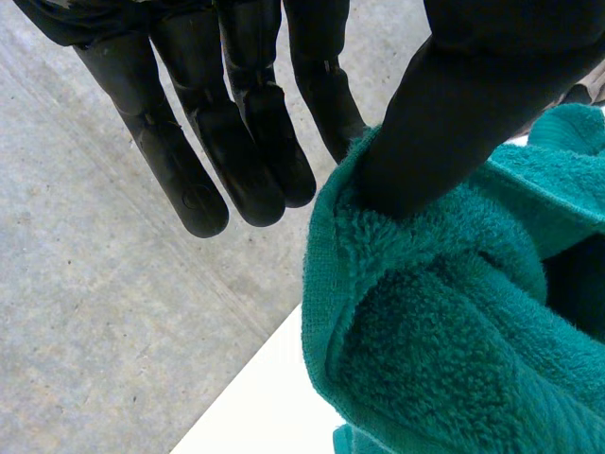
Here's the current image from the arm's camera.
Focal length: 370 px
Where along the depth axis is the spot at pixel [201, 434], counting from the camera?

54.9 cm

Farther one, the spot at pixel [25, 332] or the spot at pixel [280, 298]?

the spot at pixel [280, 298]

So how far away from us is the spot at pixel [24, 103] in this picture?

55.1 cm

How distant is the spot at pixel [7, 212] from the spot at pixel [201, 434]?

42.7 cm

